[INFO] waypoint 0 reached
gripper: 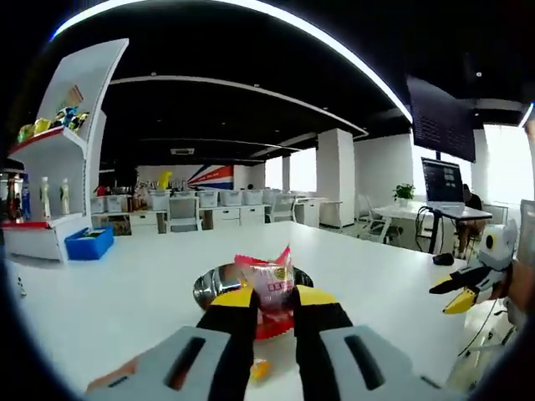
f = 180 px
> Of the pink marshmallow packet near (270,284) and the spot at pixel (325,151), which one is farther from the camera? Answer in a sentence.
Checking the spot at pixel (325,151) against the pink marshmallow packet near (270,284), the farther from the camera turns out to be the spot at pixel (325,151).
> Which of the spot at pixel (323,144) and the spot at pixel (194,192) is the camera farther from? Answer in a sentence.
Of the spot at pixel (323,144) and the spot at pixel (194,192), the one with the larger depth is the spot at pixel (323,144).
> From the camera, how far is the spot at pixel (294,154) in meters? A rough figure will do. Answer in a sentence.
The camera depth at the spot at pixel (294,154) is 5.9 m.
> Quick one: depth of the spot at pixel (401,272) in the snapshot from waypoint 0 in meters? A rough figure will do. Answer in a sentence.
Along the camera's viewing axis, the spot at pixel (401,272) in the snapshot from waypoint 0 is 0.4 m out.
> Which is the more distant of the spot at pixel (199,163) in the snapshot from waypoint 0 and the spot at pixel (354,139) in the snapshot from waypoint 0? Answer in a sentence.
Of the spot at pixel (199,163) in the snapshot from waypoint 0 and the spot at pixel (354,139) in the snapshot from waypoint 0, the more remote from the camera is the spot at pixel (199,163) in the snapshot from waypoint 0.
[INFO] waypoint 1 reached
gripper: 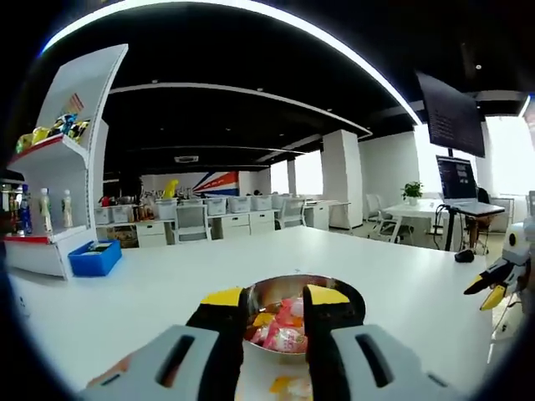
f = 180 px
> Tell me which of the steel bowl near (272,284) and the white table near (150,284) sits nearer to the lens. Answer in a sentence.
For the steel bowl near (272,284) versus the white table near (150,284), closer to the camera is the steel bowl.
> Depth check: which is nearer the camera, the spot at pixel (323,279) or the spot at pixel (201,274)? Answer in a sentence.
Looking at the spot at pixel (323,279) and the spot at pixel (201,274), the camera sits closer to the spot at pixel (323,279).
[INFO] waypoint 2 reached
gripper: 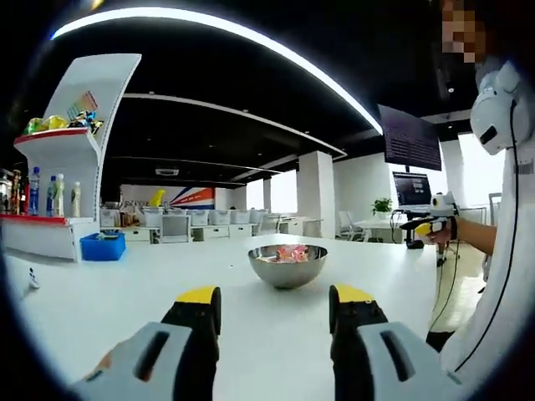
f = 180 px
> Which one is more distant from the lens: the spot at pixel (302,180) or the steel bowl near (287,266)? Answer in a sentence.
Out of the spot at pixel (302,180) and the steel bowl near (287,266), the one further from the camera is the spot at pixel (302,180).
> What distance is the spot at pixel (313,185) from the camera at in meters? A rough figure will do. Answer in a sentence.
Relative to the camera, the spot at pixel (313,185) sits at a depth of 4.6 m.
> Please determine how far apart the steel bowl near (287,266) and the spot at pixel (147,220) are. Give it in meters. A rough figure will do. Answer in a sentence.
The spot at pixel (147,220) lies at a distance from the steel bowl near (287,266) of about 2.2 m.
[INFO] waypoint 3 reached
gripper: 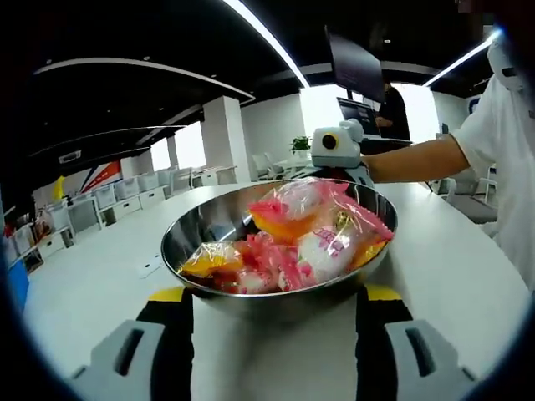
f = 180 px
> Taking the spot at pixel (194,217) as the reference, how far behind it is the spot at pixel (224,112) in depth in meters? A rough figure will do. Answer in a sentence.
Subtracting the depth of the spot at pixel (194,217) from that of the spot at pixel (224,112) gives 3.5 m.
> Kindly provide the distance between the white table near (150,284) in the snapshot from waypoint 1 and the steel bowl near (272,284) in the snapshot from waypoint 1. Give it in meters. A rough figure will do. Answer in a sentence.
A straight line from the white table near (150,284) in the snapshot from waypoint 1 to the steel bowl near (272,284) in the snapshot from waypoint 1 would be 0.4 m long.
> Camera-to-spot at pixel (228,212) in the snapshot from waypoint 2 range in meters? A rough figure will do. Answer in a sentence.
The depth of the spot at pixel (228,212) in the snapshot from waypoint 2 is 2.6 m.
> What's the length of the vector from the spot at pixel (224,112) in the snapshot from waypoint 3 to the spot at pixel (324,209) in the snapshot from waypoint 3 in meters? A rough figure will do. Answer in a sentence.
Taking depth into account, the spot at pixel (224,112) in the snapshot from waypoint 3 and the spot at pixel (324,209) in the snapshot from waypoint 3 are 4.4 m apart.
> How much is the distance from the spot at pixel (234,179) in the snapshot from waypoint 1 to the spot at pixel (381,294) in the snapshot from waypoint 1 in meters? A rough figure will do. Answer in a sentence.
A string stretched from the spot at pixel (234,179) in the snapshot from waypoint 1 to the spot at pixel (381,294) in the snapshot from waypoint 1 would measure 5.7 m.
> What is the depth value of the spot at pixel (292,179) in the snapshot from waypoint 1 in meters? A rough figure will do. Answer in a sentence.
The spot at pixel (292,179) in the snapshot from waypoint 1 lies at roughly 5.8 m from the camera.
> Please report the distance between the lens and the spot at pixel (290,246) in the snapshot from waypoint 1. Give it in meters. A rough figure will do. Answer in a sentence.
The spot at pixel (290,246) in the snapshot from waypoint 1 appears at a camera distance of 0.8 m.
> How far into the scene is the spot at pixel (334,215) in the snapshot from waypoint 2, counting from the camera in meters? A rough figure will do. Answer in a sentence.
The camera sees the spot at pixel (334,215) in the snapshot from waypoint 2 at a depth of 4.7 m.
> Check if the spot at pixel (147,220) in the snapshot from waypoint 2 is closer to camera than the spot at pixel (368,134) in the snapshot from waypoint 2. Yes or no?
Yes
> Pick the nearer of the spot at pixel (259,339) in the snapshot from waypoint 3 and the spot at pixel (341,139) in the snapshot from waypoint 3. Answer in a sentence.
Checking the spot at pixel (259,339) in the snapshot from waypoint 3 against the spot at pixel (341,139) in the snapshot from waypoint 3, the one with less depth is the spot at pixel (259,339) in the snapshot from waypoint 3.
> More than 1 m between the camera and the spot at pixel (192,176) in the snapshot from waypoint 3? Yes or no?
Yes
